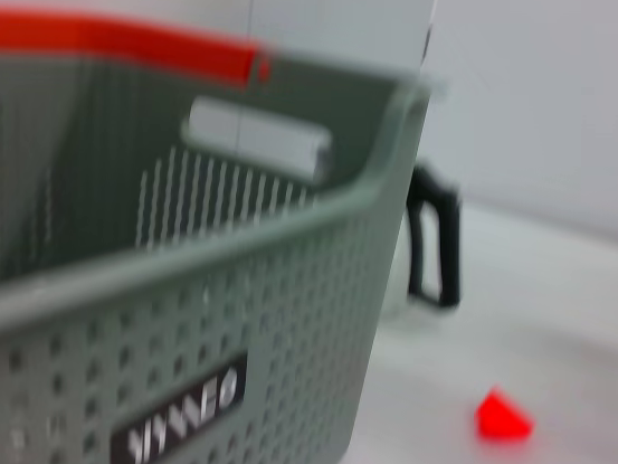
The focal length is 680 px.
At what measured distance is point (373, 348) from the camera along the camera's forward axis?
49.7cm

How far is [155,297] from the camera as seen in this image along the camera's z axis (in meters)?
0.181

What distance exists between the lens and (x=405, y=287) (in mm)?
568

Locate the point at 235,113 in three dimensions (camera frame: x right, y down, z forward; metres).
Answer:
(-0.067, -0.109, 0.619)

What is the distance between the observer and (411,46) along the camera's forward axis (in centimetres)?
86.7

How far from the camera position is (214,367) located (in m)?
0.214

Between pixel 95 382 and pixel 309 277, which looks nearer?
pixel 95 382

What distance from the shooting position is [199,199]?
43.0 cm

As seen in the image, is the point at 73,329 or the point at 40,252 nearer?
the point at 73,329

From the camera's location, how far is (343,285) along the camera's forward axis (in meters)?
0.284

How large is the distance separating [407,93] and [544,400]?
0.281m

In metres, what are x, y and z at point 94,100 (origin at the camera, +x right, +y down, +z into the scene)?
(-0.137, -0.085, 0.434)

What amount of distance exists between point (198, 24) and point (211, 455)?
38.3cm

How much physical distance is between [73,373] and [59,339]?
0.040ft

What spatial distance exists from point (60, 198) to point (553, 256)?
53.6 cm

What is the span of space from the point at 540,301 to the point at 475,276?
0.209 ft

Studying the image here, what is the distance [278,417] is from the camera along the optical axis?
265mm

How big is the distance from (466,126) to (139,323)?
30.98 inches

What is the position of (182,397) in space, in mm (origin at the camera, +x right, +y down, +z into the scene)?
(-38, 50, 205)

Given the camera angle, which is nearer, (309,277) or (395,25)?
(309,277)

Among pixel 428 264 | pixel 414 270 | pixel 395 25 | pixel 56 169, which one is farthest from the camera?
pixel 395 25

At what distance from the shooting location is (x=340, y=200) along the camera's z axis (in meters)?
0.248

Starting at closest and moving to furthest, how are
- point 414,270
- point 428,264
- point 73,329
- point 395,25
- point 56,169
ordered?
point 73,329 → point 56,169 → point 414,270 → point 428,264 → point 395,25
